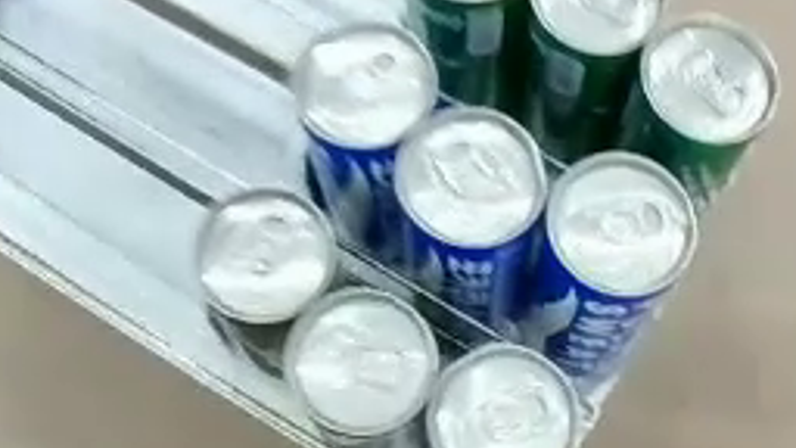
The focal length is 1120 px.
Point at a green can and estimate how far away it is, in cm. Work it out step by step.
Position in the image: (710, 85)
Edge pixels: (640, 57), (754, 139)
Size in pixels = √((754 − 640)² + (139 − 57)²) = 140 px
Real size ≈ 5.1 cm
Distance from the camera = focal length × real size / size in pixels = 1120 × 5.1 / 140 = 40.8 cm
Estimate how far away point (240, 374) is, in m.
0.507
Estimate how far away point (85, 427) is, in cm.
50.7
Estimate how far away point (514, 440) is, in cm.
38.1
